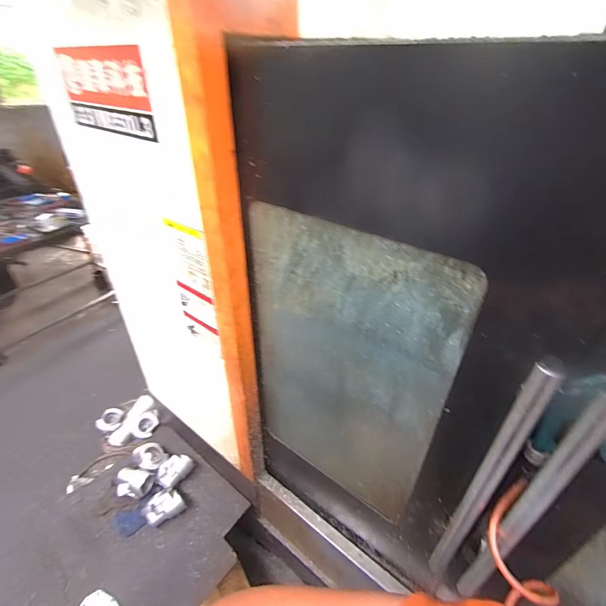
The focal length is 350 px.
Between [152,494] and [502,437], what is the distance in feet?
4.03

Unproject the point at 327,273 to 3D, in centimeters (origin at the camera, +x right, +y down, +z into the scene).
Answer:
(4.4, -5.2, 63.0)

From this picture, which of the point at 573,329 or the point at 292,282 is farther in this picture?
the point at 292,282

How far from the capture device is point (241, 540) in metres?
1.36

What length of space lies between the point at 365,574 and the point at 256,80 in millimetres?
1269

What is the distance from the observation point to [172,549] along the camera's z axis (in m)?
1.17

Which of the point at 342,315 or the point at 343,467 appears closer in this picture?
the point at 342,315

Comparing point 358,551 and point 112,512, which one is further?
point 112,512

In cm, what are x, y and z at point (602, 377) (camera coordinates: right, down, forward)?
(34.4, 8.6, 40.2)

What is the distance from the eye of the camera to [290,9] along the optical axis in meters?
0.59

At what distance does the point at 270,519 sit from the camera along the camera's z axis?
1.35 m

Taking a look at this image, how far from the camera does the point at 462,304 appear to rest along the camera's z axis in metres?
0.49

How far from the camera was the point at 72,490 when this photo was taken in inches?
52.87

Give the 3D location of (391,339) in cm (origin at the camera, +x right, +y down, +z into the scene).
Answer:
(15.2, 6.2, 60.3)

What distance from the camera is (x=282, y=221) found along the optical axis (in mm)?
632

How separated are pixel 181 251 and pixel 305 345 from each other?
1.110 ft

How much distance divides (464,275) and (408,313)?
0.11m

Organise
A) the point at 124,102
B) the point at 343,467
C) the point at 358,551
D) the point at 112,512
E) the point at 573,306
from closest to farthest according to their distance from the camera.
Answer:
the point at 573,306
the point at 124,102
the point at 343,467
the point at 358,551
the point at 112,512

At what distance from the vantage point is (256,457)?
107.5cm

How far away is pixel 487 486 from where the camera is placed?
0.54 m

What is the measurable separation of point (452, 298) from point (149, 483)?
4.164 feet

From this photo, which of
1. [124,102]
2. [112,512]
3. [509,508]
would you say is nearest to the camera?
[509,508]

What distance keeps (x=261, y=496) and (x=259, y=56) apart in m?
1.43
